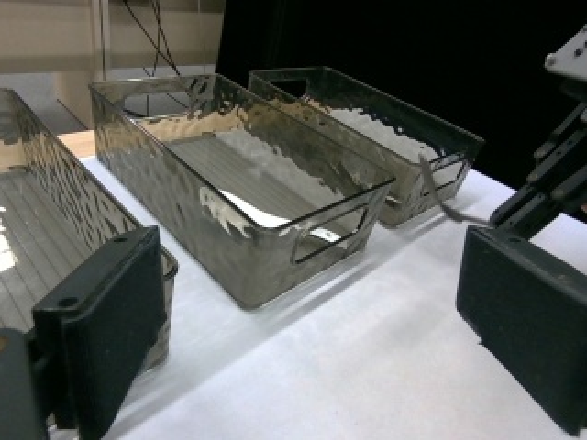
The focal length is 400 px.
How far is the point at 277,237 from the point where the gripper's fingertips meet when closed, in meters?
0.138

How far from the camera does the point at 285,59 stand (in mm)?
1260

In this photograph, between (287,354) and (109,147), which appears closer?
(287,354)

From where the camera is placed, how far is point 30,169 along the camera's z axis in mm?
352

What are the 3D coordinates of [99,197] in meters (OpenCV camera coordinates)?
(-0.122, -0.015, 0.247)

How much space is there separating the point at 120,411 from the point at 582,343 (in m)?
0.220

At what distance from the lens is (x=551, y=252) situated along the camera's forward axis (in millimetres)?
443

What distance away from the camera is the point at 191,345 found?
0.255m

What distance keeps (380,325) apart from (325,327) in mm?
44

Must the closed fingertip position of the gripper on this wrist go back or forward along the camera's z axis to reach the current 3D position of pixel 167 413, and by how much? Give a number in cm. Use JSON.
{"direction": "forward", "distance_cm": 10.3}

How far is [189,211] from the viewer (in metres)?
0.298

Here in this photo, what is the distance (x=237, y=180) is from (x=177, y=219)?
4.74 inches

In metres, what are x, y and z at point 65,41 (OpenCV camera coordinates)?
(-0.676, -0.530, 1.149)

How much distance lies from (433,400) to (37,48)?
1.341 meters

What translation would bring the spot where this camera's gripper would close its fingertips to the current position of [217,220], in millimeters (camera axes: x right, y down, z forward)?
(-58, -7, 160)

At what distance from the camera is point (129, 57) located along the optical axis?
1.287 m

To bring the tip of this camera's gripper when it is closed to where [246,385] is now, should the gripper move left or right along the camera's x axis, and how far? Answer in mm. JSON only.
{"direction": "left", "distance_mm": 34}

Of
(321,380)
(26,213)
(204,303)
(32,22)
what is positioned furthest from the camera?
(32,22)

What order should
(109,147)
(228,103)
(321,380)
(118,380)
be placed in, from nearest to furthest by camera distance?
(118,380) → (321,380) → (109,147) → (228,103)

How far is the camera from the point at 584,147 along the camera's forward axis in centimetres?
29.2

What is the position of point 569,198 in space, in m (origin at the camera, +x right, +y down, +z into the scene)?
(0.190, -0.015, 0.278)

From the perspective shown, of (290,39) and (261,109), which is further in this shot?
(290,39)

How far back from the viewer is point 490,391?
276mm

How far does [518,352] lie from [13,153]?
1.347 feet

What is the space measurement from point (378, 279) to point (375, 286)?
0.011m

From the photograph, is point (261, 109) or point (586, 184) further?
point (261, 109)

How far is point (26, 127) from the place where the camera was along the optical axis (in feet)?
1.049
